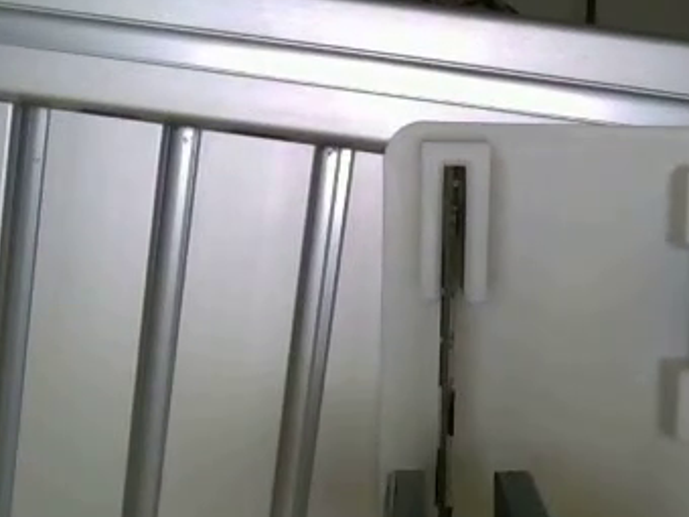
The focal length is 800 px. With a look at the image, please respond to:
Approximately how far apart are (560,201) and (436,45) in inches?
1.96

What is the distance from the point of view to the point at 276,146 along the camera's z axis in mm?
204

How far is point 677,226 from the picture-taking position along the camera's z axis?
0.187 metres

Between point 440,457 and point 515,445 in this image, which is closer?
point 440,457

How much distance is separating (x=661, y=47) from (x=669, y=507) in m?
0.115

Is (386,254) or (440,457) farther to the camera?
(386,254)

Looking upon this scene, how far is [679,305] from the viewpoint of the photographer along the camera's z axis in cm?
19.0

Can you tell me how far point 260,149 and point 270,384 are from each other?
6.1cm

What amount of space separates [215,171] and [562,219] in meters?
0.088

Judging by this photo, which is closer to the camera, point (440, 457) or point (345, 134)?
point (440, 457)

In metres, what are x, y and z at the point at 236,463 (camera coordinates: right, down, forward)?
(-0.028, 0.053, 0.216)

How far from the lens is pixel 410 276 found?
0.642 ft

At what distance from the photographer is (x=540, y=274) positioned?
19.3 cm

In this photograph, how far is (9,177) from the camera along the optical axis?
0.695ft

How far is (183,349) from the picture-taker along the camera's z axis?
213 mm

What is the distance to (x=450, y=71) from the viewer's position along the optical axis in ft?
0.649

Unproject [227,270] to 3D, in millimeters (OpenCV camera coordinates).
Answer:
(-30, 3, 210)
